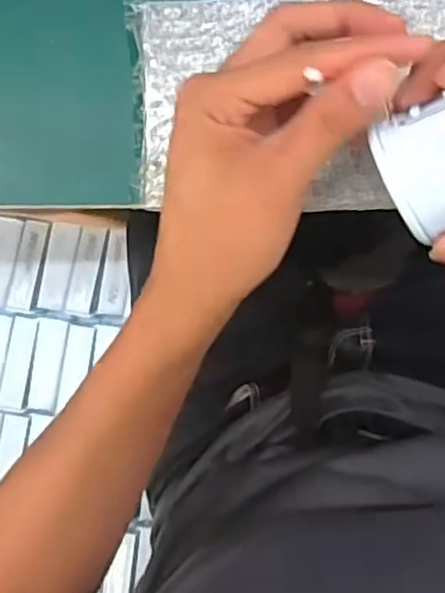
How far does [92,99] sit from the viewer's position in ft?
1.208

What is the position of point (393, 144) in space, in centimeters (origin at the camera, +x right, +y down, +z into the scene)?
(6.9, -6.1, 25.3)

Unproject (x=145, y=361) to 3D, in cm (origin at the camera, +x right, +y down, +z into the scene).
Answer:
(-3.1, 2.4, 29.6)

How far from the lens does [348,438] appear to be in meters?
0.473

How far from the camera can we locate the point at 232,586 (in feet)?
1.127

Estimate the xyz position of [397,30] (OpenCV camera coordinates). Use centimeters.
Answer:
(7.6, -11.5, 26.3)

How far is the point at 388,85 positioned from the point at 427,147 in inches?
1.37

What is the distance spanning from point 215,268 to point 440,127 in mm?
108

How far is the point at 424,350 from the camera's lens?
1.768 ft

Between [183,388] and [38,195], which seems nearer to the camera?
[183,388]

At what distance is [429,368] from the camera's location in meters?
0.536

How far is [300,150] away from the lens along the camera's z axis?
0.827 feet

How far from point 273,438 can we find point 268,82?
1.067 feet

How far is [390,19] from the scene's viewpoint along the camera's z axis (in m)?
0.262

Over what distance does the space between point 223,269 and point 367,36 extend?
118 mm

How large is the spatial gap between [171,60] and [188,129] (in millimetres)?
120

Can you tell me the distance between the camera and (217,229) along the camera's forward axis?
26.4cm

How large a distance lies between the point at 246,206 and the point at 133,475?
0.169 metres

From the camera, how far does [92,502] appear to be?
363 mm
